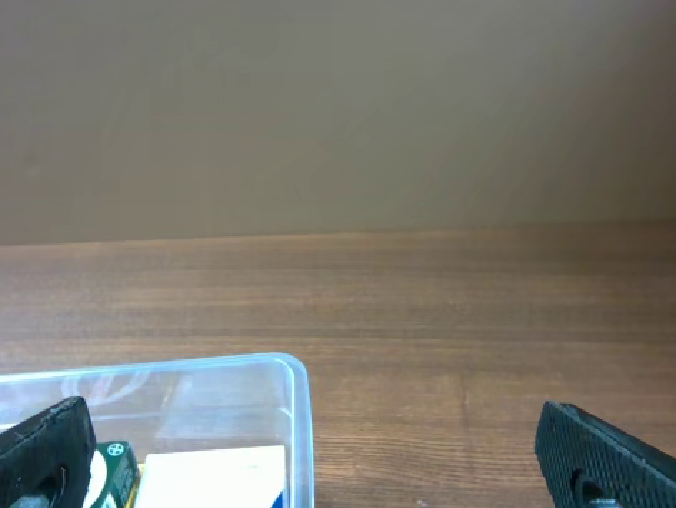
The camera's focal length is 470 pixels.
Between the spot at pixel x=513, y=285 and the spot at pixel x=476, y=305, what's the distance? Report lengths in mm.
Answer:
Approximately 59 millimetres.
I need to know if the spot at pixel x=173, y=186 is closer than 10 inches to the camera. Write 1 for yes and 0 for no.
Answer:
0
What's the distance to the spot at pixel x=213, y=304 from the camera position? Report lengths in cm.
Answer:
Approximately 49.5 centimetres.
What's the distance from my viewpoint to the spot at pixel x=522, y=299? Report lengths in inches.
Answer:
Approximately 18.4 inches.
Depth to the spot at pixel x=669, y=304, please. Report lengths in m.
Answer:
Approximately 0.448 metres.
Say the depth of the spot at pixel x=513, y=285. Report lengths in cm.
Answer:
Approximately 49.3 centimetres.
